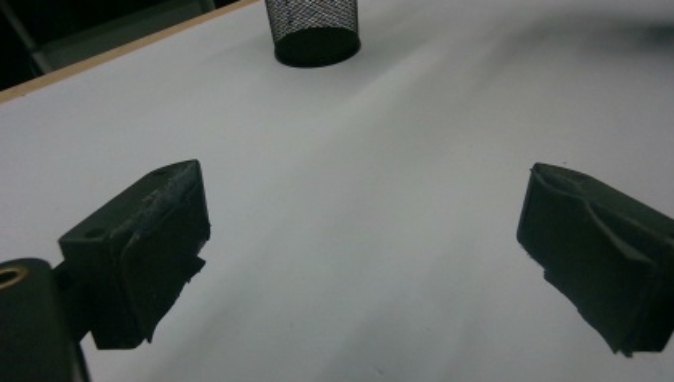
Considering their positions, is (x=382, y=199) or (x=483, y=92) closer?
(x=382, y=199)

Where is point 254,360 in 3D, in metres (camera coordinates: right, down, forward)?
(-0.031, 0.064, 0.132)

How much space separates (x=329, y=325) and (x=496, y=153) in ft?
0.46

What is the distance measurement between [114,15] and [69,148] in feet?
5.28

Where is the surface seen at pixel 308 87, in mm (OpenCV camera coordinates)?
(-23, -85, 287)

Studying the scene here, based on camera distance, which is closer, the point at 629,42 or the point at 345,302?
the point at 345,302

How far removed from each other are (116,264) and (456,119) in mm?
219

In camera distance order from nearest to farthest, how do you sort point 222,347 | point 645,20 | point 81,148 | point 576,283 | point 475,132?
1. point 576,283
2. point 222,347
3. point 475,132
4. point 81,148
5. point 645,20

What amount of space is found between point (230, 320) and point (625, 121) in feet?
0.84

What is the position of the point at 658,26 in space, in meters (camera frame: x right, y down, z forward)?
(0.292, -0.149, 0.313)

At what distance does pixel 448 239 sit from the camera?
0.16 metres

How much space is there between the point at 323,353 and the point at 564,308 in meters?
0.10

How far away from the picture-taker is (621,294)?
6.3 cm

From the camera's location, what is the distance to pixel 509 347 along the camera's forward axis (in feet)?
0.41

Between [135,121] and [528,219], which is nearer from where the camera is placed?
[528,219]

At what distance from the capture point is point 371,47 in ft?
1.10

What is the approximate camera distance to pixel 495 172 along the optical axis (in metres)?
0.20

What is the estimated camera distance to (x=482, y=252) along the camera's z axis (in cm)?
15.7

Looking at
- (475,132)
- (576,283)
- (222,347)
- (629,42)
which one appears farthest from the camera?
(629,42)

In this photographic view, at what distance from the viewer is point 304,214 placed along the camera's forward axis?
7.30 inches

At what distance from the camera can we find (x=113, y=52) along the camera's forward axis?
1.301ft

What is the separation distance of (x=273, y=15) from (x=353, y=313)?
0.26 m

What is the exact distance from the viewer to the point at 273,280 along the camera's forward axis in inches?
6.20
